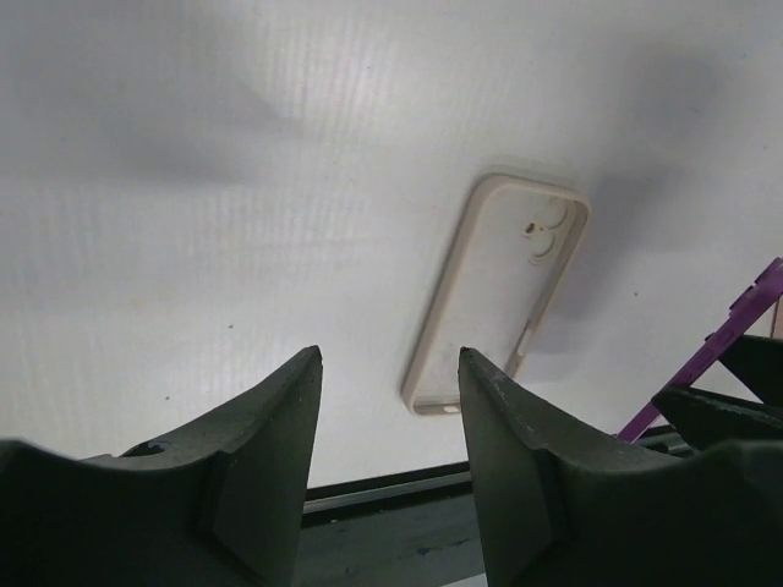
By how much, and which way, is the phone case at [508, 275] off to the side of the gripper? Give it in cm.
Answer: 6.7 centimetres to the right
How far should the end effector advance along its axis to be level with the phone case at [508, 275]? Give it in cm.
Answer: 10.4 centimetres
